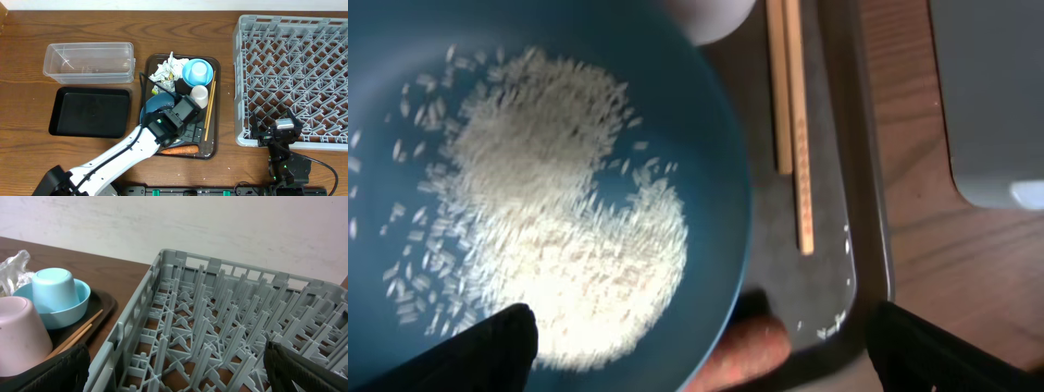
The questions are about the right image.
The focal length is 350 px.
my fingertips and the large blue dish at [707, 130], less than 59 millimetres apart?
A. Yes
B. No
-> B. No
